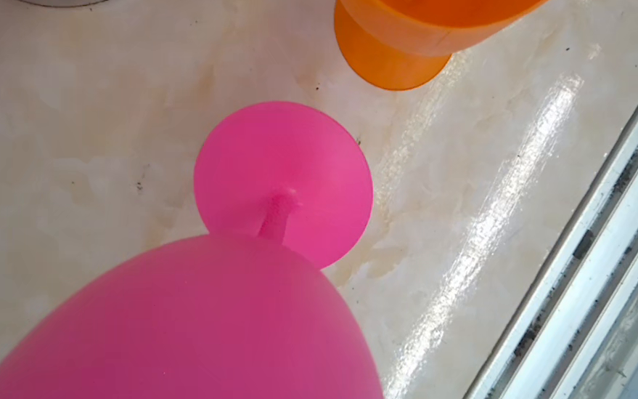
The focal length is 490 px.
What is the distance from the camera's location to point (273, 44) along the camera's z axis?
29.3 cm

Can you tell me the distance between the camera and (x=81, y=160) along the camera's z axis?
0.304 meters

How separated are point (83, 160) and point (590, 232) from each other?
0.316 meters

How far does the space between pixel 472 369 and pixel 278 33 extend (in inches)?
9.08

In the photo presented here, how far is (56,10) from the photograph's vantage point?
0.297 meters

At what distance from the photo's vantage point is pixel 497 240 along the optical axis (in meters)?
0.298

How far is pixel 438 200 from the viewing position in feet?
0.976

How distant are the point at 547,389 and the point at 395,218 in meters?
0.153

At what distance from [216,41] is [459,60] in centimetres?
14.4

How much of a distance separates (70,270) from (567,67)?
0.322 m

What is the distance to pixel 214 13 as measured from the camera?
293mm

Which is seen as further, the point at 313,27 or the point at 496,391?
the point at 496,391

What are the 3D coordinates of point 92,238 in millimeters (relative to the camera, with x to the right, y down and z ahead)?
(-129, 21, 308)

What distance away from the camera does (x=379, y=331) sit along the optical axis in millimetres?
306

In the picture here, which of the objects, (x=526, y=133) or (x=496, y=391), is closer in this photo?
(x=526, y=133)

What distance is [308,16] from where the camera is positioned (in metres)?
0.291

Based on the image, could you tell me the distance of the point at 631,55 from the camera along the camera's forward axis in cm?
28.4

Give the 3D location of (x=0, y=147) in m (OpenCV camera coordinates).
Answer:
(-0.176, -0.028, 0.305)

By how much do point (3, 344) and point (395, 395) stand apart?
9.22 inches

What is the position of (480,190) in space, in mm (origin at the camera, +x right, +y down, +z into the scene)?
(103, -6, 296)
